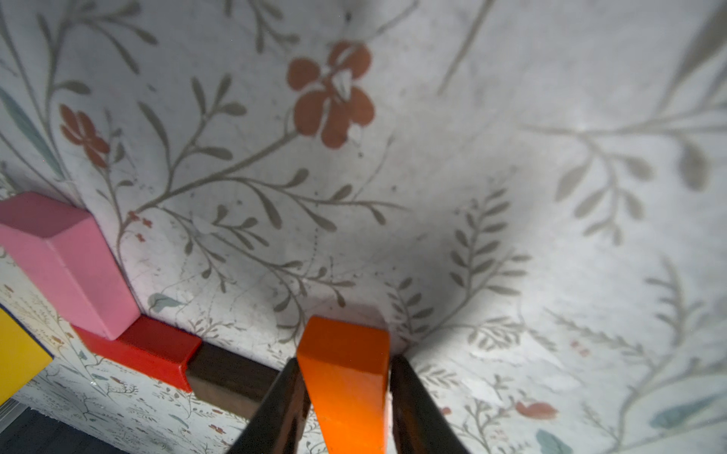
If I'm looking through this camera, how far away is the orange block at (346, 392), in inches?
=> ~3.5 in
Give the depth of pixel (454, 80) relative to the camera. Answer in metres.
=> ~0.045 m
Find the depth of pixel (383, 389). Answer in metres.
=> ~0.083 m
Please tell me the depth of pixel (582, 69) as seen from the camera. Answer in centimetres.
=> ~4.0 cm
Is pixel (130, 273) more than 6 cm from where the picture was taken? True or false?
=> true
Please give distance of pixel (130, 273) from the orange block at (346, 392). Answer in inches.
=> ~4.1 in
